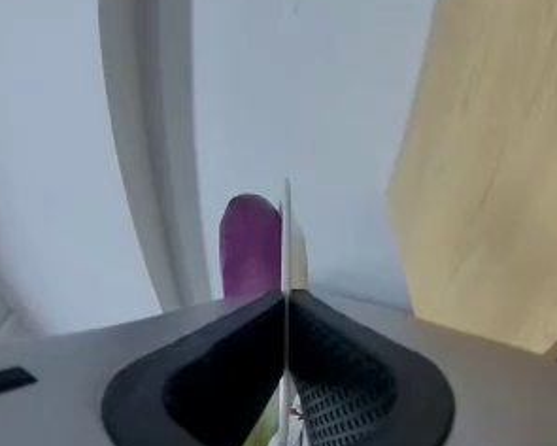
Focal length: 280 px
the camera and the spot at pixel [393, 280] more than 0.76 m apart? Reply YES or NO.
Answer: YES
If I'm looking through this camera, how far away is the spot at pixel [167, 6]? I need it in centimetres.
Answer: Looks like 58.2 cm.
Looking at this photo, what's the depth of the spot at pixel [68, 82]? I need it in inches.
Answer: Somewhere near 23.2 in.
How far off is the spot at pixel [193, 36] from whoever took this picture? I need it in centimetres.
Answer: 62.8 cm.
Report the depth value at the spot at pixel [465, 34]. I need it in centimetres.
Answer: About 36.9 cm from the camera.
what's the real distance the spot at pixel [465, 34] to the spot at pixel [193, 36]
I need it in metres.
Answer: It's about 0.643 m.
